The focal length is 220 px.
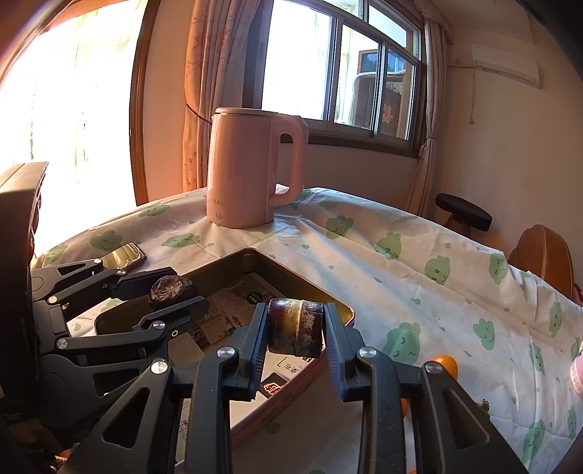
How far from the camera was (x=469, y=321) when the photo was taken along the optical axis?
23.0 cm

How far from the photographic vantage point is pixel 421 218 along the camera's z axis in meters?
0.357

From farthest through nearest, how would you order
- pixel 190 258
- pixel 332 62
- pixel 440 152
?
1. pixel 440 152
2. pixel 332 62
3. pixel 190 258

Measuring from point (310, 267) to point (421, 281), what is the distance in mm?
169

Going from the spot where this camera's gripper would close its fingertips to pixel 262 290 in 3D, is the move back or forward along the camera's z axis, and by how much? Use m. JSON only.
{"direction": "forward", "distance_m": 0.129}

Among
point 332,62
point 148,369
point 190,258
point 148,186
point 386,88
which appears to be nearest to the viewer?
point 148,369

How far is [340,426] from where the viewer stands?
0.133 m

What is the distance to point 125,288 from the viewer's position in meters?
0.124

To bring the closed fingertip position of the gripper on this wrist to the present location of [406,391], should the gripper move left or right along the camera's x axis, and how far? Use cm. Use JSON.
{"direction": "right", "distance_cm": 3.9}

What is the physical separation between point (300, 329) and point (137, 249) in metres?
0.315

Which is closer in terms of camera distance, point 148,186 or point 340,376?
point 340,376

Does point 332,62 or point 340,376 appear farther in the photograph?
point 332,62

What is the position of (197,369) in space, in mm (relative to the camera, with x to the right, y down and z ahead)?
(-34, 42, 66)

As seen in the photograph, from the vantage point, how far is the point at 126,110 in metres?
0.633

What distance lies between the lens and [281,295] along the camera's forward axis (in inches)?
10.03

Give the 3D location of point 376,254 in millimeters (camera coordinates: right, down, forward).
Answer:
(129, 5, 335)

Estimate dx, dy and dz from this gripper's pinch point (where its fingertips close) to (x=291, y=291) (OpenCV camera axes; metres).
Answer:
(-0.004, 0.008, 0.113)

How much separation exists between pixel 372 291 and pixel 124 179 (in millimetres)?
1107

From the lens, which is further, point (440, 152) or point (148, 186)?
point (440, 152)

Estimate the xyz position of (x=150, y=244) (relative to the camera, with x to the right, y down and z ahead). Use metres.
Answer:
(-0.245, -0.012, 0.326)

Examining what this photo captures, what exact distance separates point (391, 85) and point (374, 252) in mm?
1964

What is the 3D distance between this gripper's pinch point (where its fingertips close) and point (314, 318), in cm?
2.3

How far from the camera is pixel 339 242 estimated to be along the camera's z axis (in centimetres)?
36.2

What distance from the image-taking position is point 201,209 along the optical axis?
0.435m

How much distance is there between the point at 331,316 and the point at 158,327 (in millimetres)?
95

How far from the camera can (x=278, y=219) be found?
1.444 feet

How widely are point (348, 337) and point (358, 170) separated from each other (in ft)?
5.387
